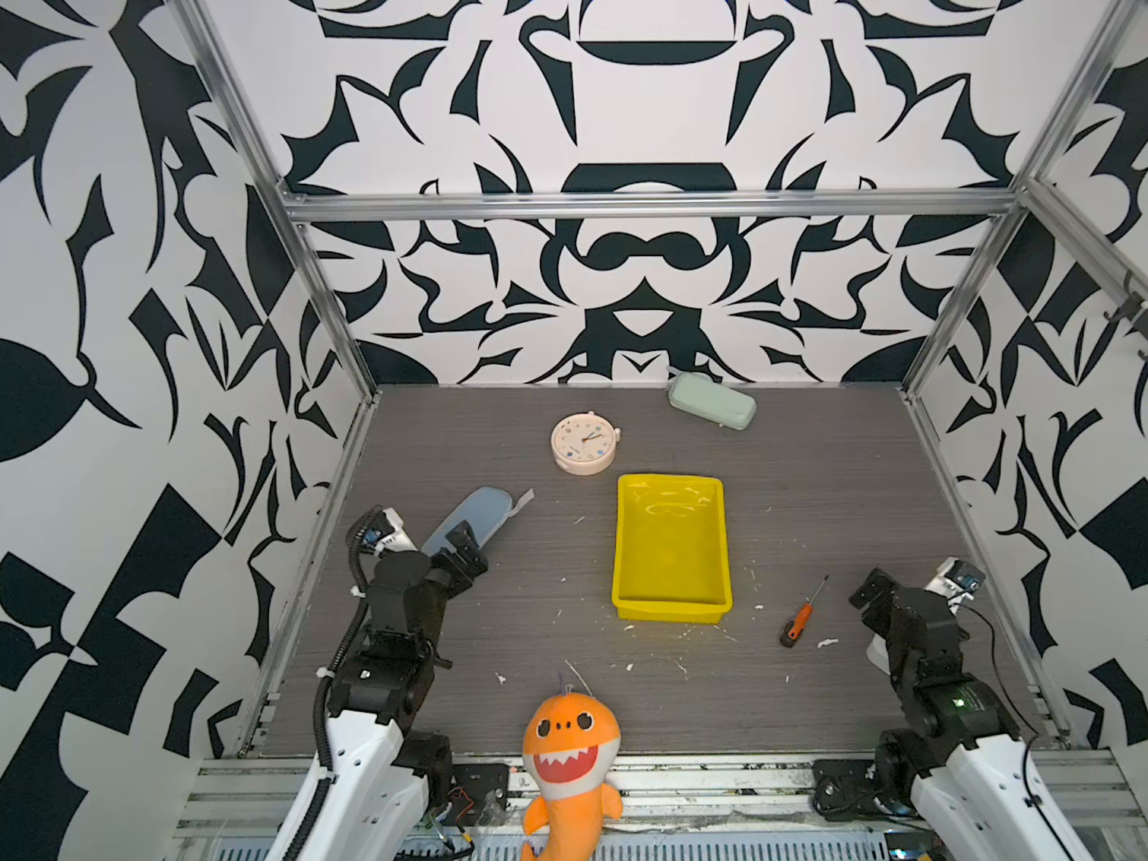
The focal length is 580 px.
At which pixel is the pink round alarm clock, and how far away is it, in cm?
(585, 444), 110.2 cm
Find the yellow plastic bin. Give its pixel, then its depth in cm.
(671, 552), 99.4 cm
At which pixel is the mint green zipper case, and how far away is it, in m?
(733, 408), 1.174 m
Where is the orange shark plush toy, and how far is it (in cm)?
(572, 740), 71.6 cm
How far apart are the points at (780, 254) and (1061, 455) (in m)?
0.551
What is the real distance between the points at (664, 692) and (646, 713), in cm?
4.4
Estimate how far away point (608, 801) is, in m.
0.712
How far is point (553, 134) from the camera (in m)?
0.885
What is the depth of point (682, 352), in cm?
122.0
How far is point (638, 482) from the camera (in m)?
1.019
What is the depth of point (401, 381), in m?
1.283
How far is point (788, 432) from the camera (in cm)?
118.4
